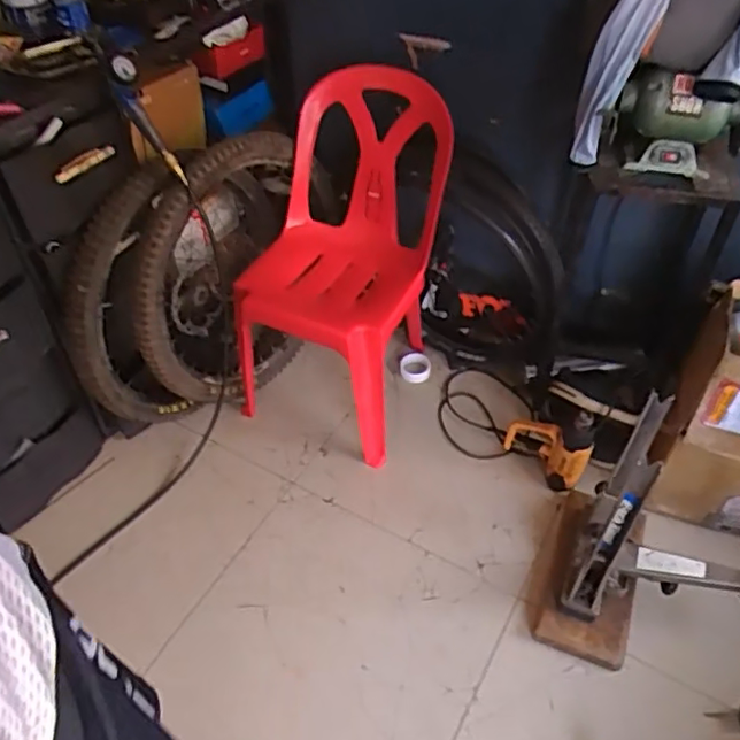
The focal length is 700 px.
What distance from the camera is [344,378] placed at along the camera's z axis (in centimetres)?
187.9

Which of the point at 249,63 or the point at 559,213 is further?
the point at 249,63

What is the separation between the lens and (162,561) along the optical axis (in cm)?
155.1

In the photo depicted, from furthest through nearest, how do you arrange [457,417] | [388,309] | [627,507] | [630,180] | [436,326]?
[436,326] > [457,417] > [388,309] > [630,180] > [627,507]

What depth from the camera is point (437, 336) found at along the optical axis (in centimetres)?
199.2

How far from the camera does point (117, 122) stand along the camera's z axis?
1374 millimetres

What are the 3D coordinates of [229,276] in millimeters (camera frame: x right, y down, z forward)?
(-349, -232, 1724)

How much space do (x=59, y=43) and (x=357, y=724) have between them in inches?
58.61

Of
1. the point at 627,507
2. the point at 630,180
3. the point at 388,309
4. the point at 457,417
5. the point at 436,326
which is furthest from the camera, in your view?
the point at 436,326

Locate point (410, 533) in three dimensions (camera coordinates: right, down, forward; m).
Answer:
(0.095, 0.381, 1.630)

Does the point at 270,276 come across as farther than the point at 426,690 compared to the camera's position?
Yes

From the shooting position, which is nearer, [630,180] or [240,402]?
[630,180]

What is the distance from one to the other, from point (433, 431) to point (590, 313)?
0.49 m

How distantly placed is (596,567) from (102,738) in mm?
1205

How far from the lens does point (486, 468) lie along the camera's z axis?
1.74m

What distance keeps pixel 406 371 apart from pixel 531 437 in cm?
40.8

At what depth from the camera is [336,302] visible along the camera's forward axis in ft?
5.35

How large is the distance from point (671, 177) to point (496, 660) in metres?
1.01

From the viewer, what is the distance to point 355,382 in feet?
5.18

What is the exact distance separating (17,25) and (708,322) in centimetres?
166.3

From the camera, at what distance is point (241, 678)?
4.595ft

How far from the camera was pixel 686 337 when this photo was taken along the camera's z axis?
5.416ft

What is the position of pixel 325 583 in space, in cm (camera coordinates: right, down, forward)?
(-9.7, 46.8, 154.0)
